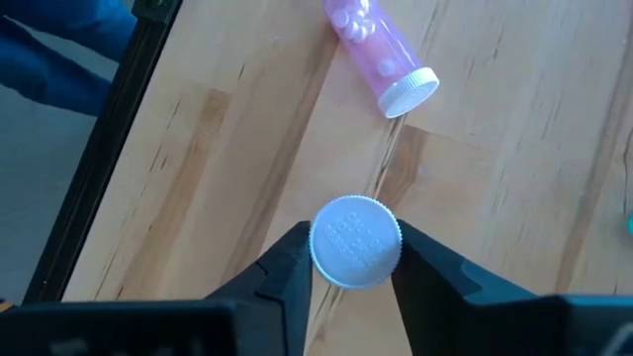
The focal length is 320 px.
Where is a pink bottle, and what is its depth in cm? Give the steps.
Location: (403, 82)
Edge pixels: (355, 62), (401, 36)
Apparent size = √((401 - 355)² + (62 - 36)²) = 53 px
Actual size ≈ 2.3 cm
Distance from the camera = focal length × actual size / apparent size = 320 × 2.3 / 53 = 13.9 cm
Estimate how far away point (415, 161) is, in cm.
15.2
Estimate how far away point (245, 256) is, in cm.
15.9
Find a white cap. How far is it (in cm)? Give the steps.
Location: (354, 231)
Edge pixels: (355, 196), (355, 288)
Apparent size = 288 - 196 = 92 px
Actual size ≈ 2.5 cm
Distance from the camera = focal length × actual size / apparent size = 320 × 2.5 / 92 = 8.7 cm
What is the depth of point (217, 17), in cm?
17.6
